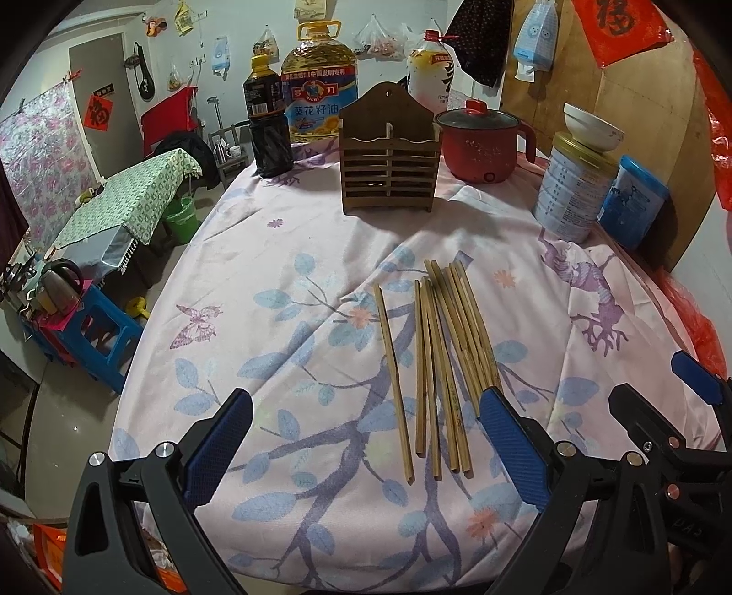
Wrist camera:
> Estimate the extra distance from the camera to the dark bottle located at x=268, y=119 compared with the chopsticks located at x=438, y=361. A rough figure will do.
16 centimeters more distance.
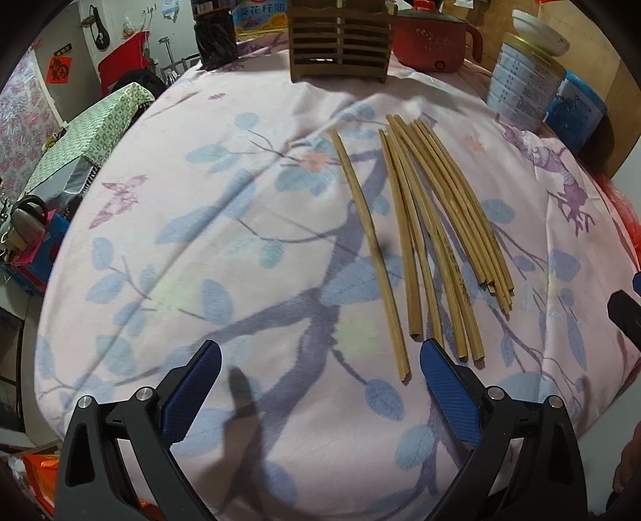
> Estimate the extra distance from the camera to the spot at pixel x=129, y=142 compared with the loose wooden chopsticks located at x=436, y=224. A rough figure will do.
5 centimeters more distance.
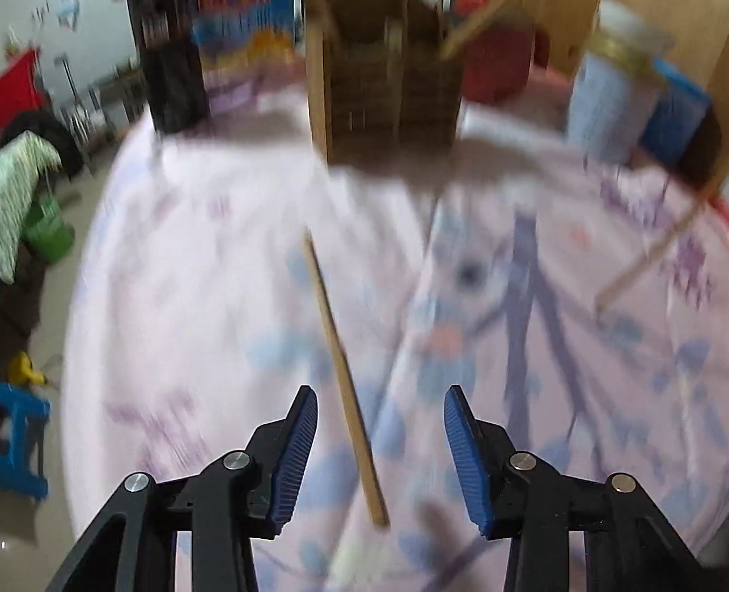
> Estimate the extra distance from the camera to the spot at pixel x=457, y=143 compared with the holder located at x=387, y=92. A rough figure will do.
9 centimeters more distance.
